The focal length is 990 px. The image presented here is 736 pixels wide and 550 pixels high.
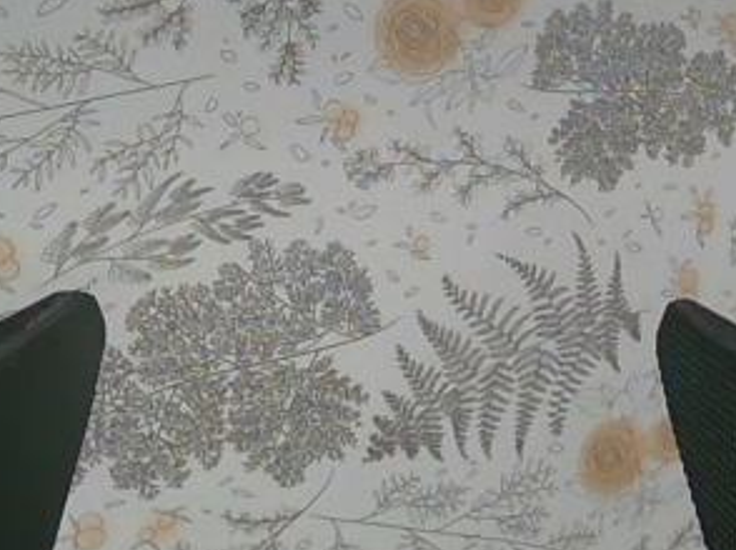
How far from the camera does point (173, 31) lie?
0.374 metres

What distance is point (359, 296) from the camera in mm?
427

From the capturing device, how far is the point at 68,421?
0.461 ft

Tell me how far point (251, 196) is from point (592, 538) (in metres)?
0.253

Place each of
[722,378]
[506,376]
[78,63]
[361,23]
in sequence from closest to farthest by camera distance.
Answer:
[722,378], [78,63], [361,23], [506,376]

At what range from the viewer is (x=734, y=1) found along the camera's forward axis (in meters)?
0.482

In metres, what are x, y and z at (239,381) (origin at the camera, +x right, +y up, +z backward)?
(-0.053, -0.043, -0.412)

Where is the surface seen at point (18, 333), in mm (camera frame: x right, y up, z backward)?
(-44, -7, -125)

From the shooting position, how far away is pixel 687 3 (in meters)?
0.471

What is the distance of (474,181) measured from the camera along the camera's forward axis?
440 mm

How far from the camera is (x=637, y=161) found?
0.475 metres

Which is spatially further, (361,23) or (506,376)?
(506,376)

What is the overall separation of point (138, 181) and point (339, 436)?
142 millimetres

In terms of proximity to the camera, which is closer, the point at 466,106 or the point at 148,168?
the point at 148,168

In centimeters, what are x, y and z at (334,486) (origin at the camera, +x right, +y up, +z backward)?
(-1.5, -9.2, -43.9)

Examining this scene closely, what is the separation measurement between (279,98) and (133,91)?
5.8cm

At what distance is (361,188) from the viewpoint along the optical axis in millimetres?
418

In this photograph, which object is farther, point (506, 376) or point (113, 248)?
point (506, 376)

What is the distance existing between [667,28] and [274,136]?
207 millimetres

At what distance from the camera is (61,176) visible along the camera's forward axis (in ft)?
1.206

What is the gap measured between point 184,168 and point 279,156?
0.040 metres

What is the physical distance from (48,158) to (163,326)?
0.261ft

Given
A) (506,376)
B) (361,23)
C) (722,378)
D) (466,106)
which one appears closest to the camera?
(722,378)
